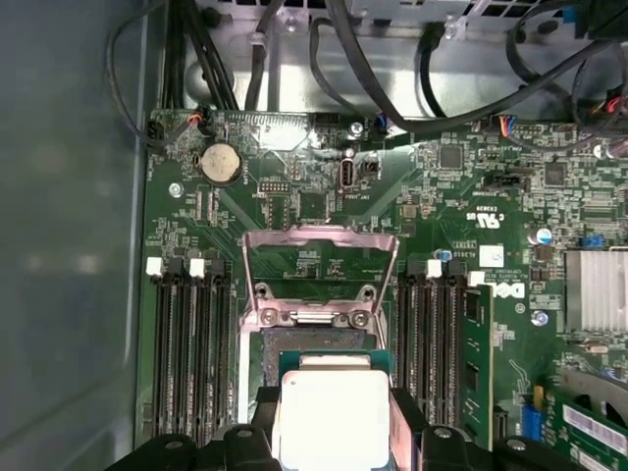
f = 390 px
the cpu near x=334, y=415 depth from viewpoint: 0.147m
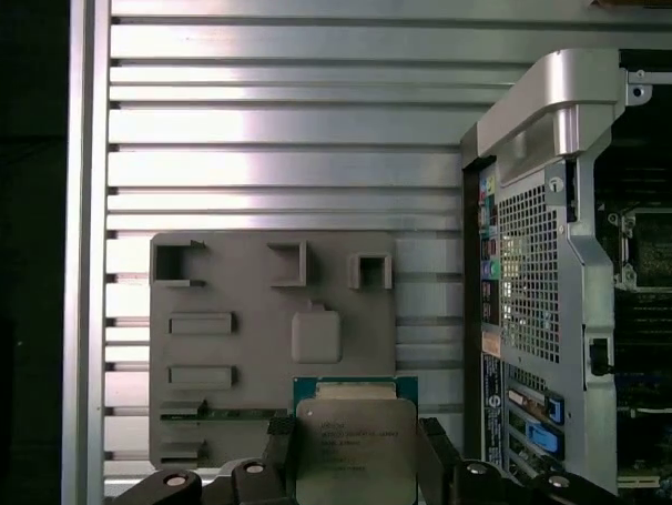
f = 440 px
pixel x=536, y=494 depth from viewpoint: 0.105m
